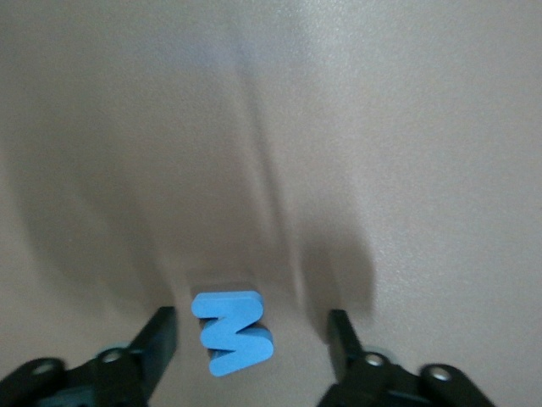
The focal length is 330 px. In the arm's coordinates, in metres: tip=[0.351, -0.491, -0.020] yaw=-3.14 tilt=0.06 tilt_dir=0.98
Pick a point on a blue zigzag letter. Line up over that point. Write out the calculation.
Blue zigzag letter: pixel (233, 332)
Spot straight below the gripper: (253, 331)
Error right in the image ≈ -0.007 m
Error up in the image ≈ 0.010 m
Image right, in the arm's axes = (cos(yaw), sin(yaw)) = (cos(-3.14), sin(-3.14)) = (-1.000, -0.002)
Image up, in the arm's axes = (-sin(yaw), cos(yaw)) = (0.002, -1.000)
Move = error right × image right + error up × image up = -0.007 × (-1.000, -0.002) + 0.010 × (0.002, -1.000) = (0.007, -0.010) m
Goal = tip + move = (0.351, -0.491) + (0.007, -0.010) = (0.358, -0.501) m
Distance to move = √(0.007² + (-0.010)²) = 0.012 m
Lined up already (within 0.02 m)? 0.012 < 0.02, so yes
